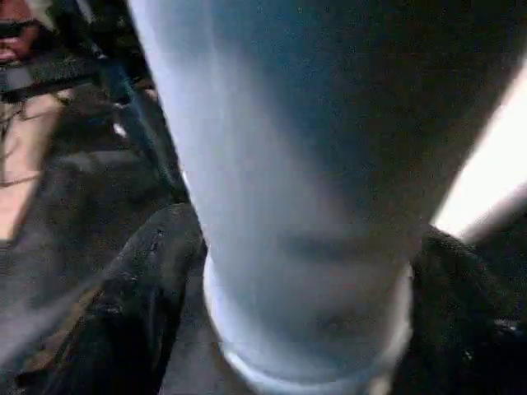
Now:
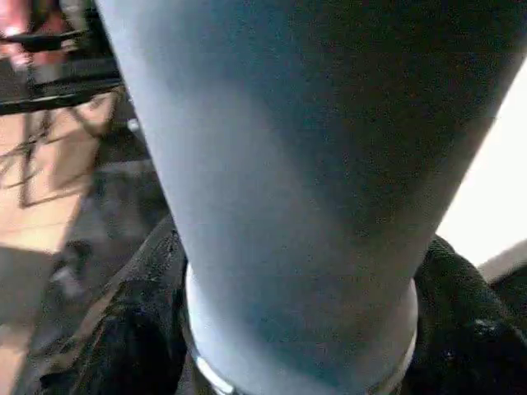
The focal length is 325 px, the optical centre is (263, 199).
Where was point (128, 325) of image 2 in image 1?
on the gripper
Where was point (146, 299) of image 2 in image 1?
on the gripper
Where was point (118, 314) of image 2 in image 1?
on the gripper
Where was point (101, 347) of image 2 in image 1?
on the gripper
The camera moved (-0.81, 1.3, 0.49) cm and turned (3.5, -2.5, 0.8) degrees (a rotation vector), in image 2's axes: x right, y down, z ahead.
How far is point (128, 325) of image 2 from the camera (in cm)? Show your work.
In image 1: it moves with the camera, so can't triangulate
Estimated depth: about 6.1 cm
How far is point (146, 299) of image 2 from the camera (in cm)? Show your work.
In image 1: it moves with the camera, so can't triangulate
Estimated depth: about 6.6 cm
